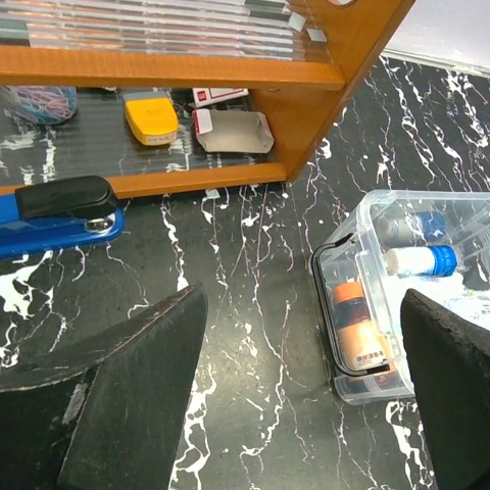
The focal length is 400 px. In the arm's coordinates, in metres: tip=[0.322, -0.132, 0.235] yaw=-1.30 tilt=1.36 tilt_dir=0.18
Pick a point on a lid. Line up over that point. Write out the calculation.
Lid: at (348, 291)
Spot straight below the gripper: (198, 381)
Gap right in the picture ~ 0.122 m
Gap up in the picture ~ 0.084 m
Picture right, in the arm's axes = (cos(yaw), sin(yaw)) = (cos(-1.30), sin(-1.30)) = (0.267, -0.964)
Picture up, in the arm's axes = (-sin(yaw), cos(yaw)) = (0.964, 0.267)
Move = gap right * picture right + gap up * picture up = 0.122 * (0.267, -0.964) + 0.084 * (0.964, 0.267) = (0.114, -0.095) m
New position = tip + move = (0.322, -0.132) + (0.114, -0.095) = (0.436, -0.227) m
Length of the move = sqrt(0.114**2 + (-0.095)**2) = 0.148 m
Lined up already (within 0.02 m)? 0.148 >= 0.02, so no
